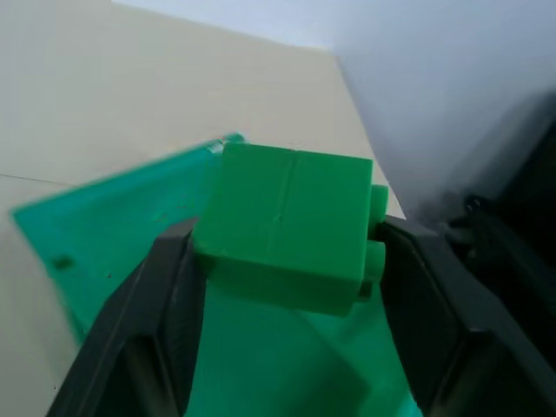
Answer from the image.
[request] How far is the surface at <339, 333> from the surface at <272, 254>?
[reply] 15.6 cm
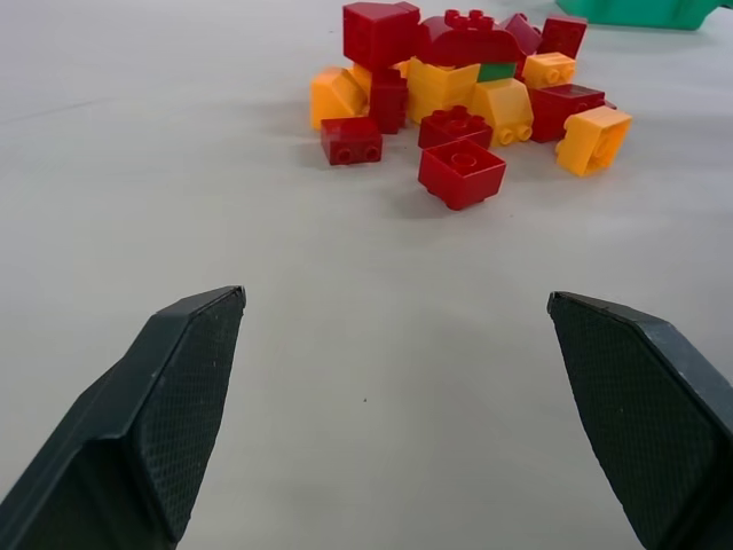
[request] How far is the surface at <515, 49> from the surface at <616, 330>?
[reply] 23.0 cm
